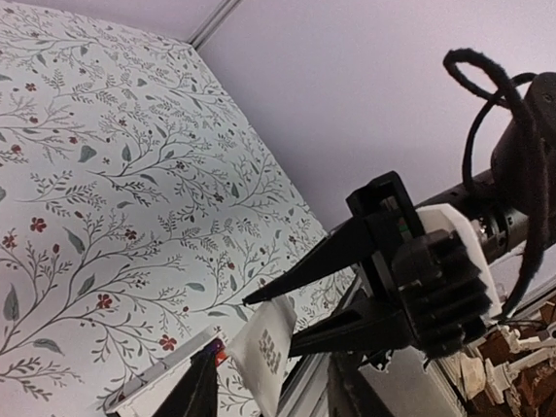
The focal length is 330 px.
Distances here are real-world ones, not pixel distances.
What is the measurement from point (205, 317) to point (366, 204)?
0.246 meters

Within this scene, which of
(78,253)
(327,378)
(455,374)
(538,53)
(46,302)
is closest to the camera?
(46,302)

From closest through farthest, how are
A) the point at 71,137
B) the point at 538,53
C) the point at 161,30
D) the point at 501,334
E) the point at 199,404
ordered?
the point at 199,404 → the point at 71,137 → the point at 538,53 → the point at 161,30 → the point at 501,334

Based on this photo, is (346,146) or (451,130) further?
(346,146)

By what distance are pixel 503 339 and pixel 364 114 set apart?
103.3 centimetres

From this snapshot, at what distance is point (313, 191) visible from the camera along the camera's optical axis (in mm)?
781

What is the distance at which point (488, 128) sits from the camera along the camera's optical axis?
0.579 metres

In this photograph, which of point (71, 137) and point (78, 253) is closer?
point (78, 253)

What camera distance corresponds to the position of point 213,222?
45.2 centimetres

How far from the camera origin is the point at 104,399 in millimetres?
214

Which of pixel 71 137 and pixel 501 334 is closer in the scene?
pixel 71 137

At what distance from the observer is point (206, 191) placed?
0.482 meters

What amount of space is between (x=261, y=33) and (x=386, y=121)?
37.7 cm

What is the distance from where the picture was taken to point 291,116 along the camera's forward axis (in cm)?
76.5

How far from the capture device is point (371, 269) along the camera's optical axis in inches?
7.91

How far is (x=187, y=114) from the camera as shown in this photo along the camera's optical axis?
1.858ft

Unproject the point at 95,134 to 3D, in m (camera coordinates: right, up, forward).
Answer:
(-0.232, 0.093, 0.371)

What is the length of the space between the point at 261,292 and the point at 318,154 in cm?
61.5

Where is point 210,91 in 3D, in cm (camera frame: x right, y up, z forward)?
(-14.8, 25.7, 69.0)

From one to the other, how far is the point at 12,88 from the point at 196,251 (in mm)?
313

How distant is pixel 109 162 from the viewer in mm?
366

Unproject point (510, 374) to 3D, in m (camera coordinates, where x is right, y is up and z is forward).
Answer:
(0.923, -0.664, 0.981)

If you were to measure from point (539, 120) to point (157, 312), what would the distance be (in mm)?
338
